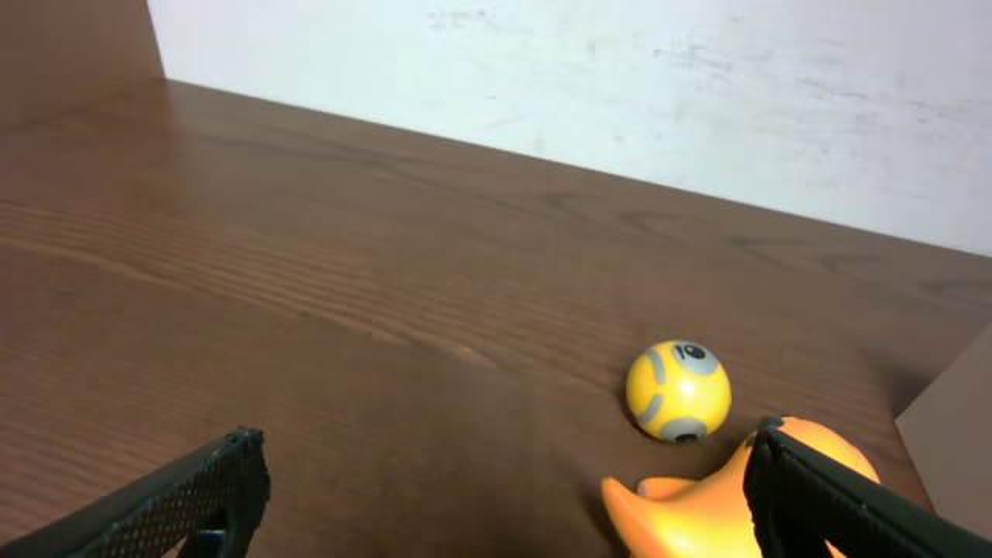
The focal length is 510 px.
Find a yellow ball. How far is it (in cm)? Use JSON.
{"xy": [676, 378], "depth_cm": 27.3}
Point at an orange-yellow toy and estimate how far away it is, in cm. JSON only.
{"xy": [687, 518], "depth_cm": 20.3}
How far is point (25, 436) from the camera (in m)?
0.251
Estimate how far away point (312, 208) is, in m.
0.457
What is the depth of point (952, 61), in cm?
48.1
